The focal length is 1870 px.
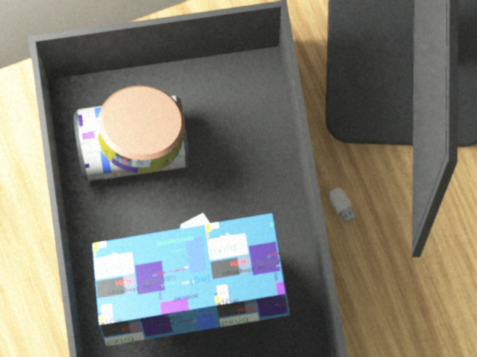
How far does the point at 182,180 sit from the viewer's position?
1.938 meters

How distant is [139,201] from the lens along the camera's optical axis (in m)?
1.932

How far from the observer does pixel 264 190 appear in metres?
1.935

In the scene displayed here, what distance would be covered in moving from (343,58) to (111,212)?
29.4 centimetres

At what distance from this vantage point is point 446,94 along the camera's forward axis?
1.496 metres

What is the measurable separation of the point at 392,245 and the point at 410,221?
3.2cm

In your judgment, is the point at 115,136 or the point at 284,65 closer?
the point at 115,136

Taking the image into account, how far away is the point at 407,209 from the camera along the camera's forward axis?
1932 mm

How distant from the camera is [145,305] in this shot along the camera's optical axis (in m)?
1.761

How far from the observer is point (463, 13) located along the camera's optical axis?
198.0 cm

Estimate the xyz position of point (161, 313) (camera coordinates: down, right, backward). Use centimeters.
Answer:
(12.7, -7.2, -175.3)

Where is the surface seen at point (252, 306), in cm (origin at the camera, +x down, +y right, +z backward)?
(12.0, 1.3, -175.9)

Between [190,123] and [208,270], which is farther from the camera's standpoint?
[190,123]

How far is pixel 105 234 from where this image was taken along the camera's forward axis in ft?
6.306

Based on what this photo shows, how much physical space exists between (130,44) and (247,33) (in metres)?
0.121

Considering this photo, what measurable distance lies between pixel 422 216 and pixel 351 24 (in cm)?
36.7
